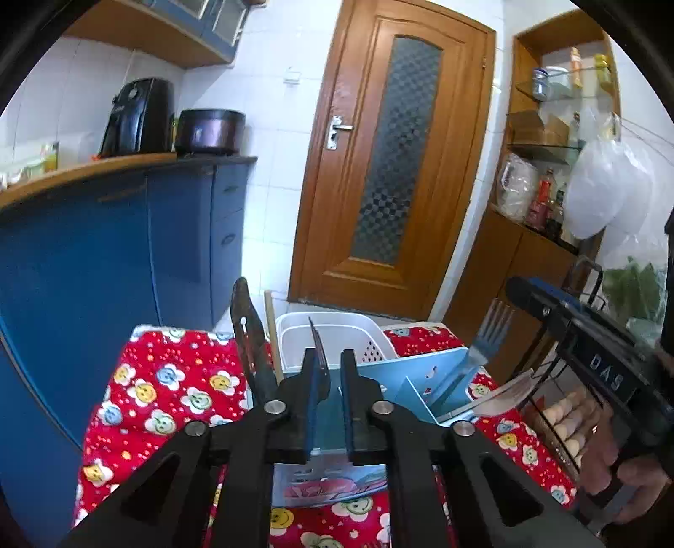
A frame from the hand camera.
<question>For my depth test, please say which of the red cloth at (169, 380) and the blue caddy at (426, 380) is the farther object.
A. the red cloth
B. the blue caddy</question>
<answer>A</answer>
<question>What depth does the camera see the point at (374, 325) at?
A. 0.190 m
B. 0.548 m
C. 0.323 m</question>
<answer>C</answer>
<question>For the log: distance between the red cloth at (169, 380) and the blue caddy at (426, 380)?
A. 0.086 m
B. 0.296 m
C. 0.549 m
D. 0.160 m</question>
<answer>B</answer>
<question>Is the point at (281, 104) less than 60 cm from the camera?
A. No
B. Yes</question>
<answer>A</answer>
